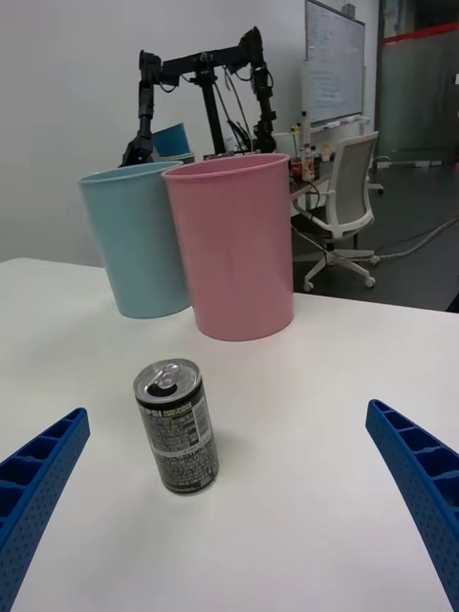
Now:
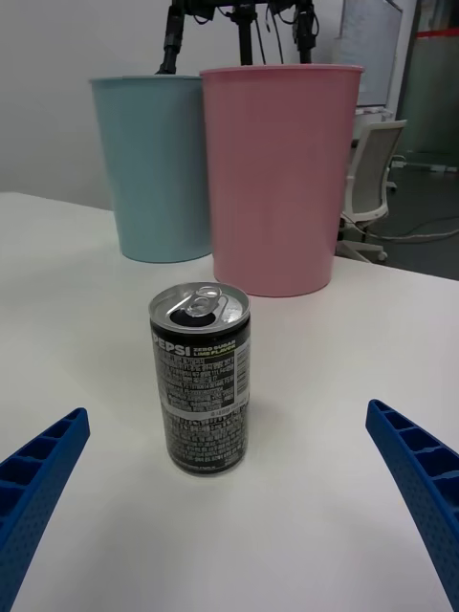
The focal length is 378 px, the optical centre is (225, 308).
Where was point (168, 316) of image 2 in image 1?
[146, 390]
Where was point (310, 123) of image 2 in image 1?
[250, 208]
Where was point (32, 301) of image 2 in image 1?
[49, 366]
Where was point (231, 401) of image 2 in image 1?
[197, 441]
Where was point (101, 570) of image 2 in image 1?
[119, 566]
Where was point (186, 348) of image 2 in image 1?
[159, 412]
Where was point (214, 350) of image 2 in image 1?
[177, 411]
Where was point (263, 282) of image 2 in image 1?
[234, 329]
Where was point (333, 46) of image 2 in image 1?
[301, 68]
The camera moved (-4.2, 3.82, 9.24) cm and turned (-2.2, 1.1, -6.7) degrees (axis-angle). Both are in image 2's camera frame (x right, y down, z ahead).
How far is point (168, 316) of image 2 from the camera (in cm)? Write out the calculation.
Same point in image 1: (146, 390)
Lens distortion: small
With the camera's turn undone = (146, 390) rotated by (2.2, -1.1, 6.7) degrees = (131, 365)
Parallax in y = 365 - 316 = 49 px
Pixels from centre = 365 - 308 = 57 px
Depth = (focal length * move down - pixels from centre * move ahead) / parallax = (378 * 3.82 - 57 * 9.24) / 49 = (1443.96 - 526.68) / 49 = 917.28 / 49 = 18.7 cm
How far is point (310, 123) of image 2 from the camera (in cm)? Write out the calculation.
Same point in image 1: (250, 208)
Lens distortion: small
With the camera's turn undone = (250, 208) rotated by (2.2, -1.1, 6.7) degrees = (255, 196)
Parallax in y = 196 - 123 = 73 px
Pixels from centre = 196 - 308 = -112 px
Depth = (focal length * move down - pixels from centre * move ahead) / parallax = (378 * 3.82 - (-112) * 9.24) / 73 = (1443.96 - (-1034.88)) / 73 = 2478.84 / 73 = 34.0 cm
